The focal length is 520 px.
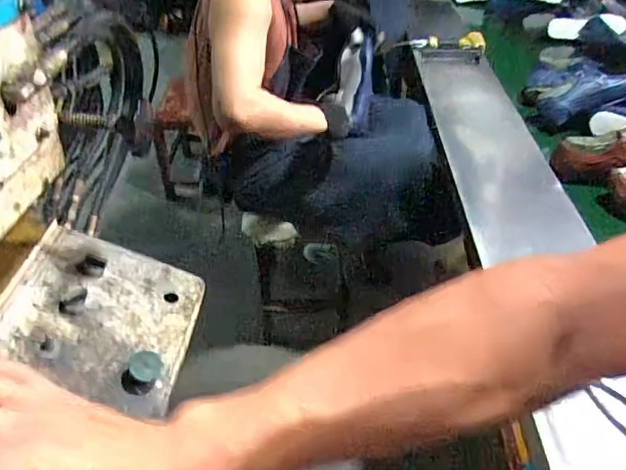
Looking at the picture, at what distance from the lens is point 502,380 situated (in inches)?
11.25

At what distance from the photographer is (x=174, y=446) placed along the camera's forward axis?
11.38 inches

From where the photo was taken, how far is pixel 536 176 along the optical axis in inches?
45.17

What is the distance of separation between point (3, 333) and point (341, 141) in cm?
86.3

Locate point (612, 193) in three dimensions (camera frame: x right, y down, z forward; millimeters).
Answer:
(609, -85, 1041)

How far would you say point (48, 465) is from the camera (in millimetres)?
259

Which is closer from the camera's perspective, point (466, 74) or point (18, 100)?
point (18, 100)

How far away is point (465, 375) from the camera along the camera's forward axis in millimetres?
286

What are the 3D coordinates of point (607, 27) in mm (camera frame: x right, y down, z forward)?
(1066, -751, 1822)

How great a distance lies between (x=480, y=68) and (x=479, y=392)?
150.2cm

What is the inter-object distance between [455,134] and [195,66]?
826mm

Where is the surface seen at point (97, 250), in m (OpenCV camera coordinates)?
(-0.304, 0.021, 0.730)

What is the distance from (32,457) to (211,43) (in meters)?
0.910

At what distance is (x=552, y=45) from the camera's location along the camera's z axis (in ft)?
6.015

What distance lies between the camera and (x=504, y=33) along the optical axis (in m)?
2.057

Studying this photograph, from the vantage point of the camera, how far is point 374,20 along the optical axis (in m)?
1.721

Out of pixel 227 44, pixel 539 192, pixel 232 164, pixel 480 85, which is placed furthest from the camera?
pixel 480 85

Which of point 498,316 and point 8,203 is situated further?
point 8,203

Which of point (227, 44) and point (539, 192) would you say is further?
point (539, 192)

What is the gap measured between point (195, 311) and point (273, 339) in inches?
34.87

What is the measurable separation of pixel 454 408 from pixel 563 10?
230.9 cm

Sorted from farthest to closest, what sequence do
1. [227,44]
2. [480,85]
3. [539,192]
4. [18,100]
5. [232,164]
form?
[480,85]
[232,164]
[539,192]
[227,44]
[18,100]

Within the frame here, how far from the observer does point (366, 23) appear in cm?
166.5
